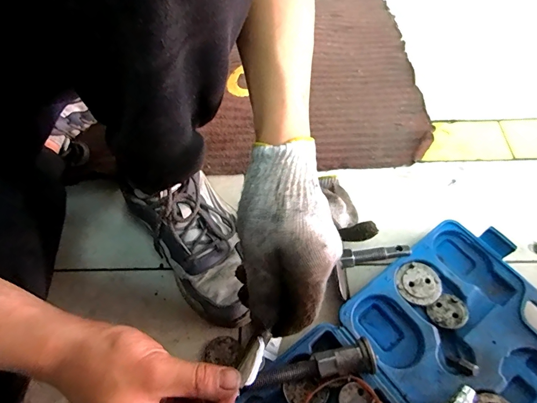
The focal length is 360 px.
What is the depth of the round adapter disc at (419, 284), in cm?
41.5
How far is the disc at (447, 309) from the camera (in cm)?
39.5
